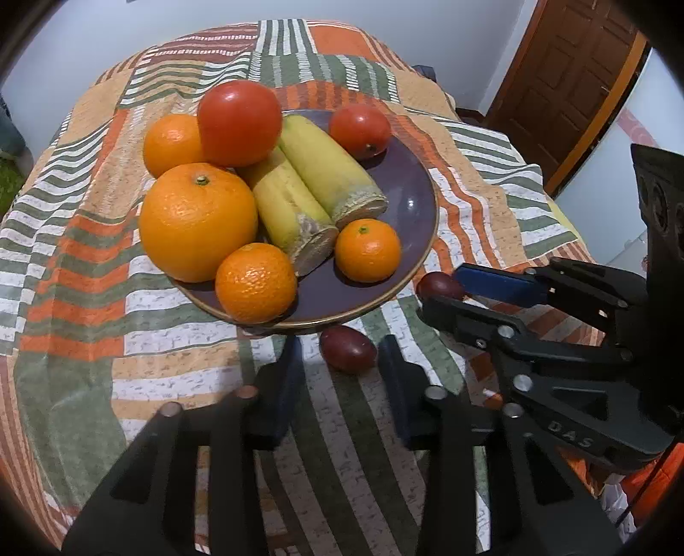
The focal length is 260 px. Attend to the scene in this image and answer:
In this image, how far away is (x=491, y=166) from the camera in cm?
23.7

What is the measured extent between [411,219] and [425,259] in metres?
0.032

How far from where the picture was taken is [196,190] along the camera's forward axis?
0.104 metres

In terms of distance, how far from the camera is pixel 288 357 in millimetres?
101

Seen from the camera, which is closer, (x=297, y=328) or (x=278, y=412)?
(x=278, y=412)

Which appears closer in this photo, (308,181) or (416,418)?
(416,418)

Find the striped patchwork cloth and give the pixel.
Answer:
(85, 273)

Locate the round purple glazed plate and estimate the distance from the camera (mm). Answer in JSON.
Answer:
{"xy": [411, 214], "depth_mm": 164}

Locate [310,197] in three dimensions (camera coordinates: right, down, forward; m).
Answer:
(-0.017, -0.042, 0.135)

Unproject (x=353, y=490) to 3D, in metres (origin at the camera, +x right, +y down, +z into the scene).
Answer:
(0.005, 0.094, 0.087)

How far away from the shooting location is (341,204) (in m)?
0.137

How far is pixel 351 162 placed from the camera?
0.491 feet

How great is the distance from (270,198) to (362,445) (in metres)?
0.130

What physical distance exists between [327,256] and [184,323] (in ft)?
0.294

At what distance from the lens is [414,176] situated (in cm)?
17.8

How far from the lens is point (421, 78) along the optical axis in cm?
36.3

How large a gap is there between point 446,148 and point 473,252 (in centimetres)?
12.6

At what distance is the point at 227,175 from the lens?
12.0 centimetres

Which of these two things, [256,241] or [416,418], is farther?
[256,241]
